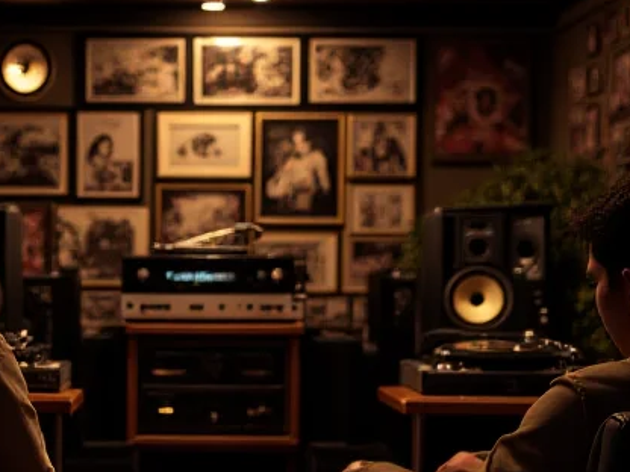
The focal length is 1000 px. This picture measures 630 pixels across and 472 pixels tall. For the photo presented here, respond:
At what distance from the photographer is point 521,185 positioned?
3.98 metres

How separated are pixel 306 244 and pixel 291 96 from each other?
729mm

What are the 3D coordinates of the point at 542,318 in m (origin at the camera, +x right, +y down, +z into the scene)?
(0.72, 0.27, 3.26)

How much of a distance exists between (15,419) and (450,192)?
12.7 ft

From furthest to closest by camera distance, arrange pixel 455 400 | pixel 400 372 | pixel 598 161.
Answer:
1. pixel 598 161
2. pixel 400 372
3. pixel 455 400

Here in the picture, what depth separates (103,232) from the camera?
16.0ft

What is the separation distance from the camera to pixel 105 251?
4877 millimetres

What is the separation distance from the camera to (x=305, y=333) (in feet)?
11.9

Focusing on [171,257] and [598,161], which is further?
[598,161]

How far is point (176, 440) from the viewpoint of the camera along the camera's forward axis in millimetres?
3426

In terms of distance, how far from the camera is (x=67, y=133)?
4870mm

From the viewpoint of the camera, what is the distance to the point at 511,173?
4070 mm

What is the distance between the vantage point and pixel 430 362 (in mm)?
3099

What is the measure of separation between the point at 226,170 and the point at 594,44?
177 centimetres

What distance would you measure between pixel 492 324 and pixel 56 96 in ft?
8.60

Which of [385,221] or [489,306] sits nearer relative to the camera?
[489,306]

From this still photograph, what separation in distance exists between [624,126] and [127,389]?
236 cm

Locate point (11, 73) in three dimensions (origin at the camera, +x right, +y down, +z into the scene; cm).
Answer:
(-148, -80, 484)

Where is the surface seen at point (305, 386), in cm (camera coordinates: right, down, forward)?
(-4, 55, 360)

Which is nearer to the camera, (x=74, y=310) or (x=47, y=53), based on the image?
(x=74, y=310)

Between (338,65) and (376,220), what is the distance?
30.5 inches

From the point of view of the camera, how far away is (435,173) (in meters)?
5.06

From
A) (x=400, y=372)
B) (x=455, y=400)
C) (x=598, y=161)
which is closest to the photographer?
(x=455, y=400)
